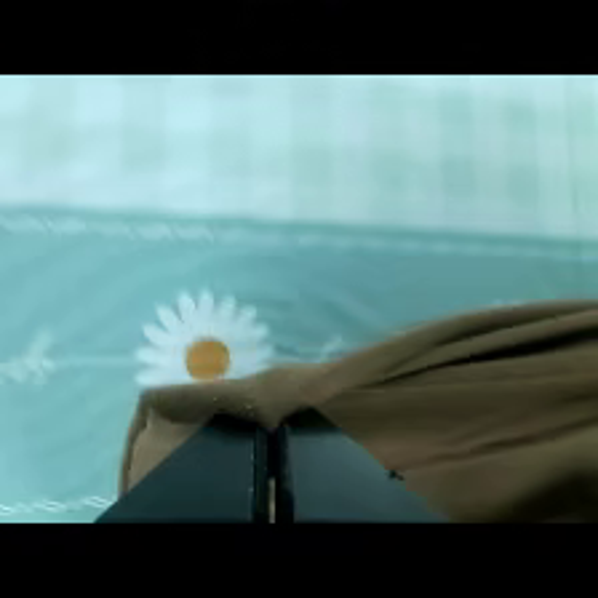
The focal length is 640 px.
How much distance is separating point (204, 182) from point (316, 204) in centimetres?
10.4

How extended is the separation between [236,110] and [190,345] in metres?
0.22

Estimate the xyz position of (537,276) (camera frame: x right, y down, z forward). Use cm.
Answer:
(26.0, -3.3, 64.2)

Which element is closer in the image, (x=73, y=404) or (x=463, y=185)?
(x=73, y=404)

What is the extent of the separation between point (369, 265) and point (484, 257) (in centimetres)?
12.3

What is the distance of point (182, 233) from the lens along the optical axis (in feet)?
1.80

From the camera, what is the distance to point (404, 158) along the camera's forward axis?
2.037ft

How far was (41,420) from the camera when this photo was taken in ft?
1.63

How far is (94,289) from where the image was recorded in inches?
20.44

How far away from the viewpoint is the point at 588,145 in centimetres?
68.4

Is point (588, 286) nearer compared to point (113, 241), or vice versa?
point (113, 241)

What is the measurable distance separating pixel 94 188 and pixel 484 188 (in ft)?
1.23

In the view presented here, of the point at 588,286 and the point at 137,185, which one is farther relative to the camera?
the point at 588,286

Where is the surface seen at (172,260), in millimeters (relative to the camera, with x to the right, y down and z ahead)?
(-90, -41, 541)

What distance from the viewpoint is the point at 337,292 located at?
57.9 cm

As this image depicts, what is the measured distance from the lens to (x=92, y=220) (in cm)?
52.9

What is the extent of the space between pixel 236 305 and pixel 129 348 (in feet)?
0.32

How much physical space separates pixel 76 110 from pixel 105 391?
239 mm

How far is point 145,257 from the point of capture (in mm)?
535

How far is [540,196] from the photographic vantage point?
2.156 feet

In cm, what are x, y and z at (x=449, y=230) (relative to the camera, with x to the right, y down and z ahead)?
(16.6, -7.6, 62.2)
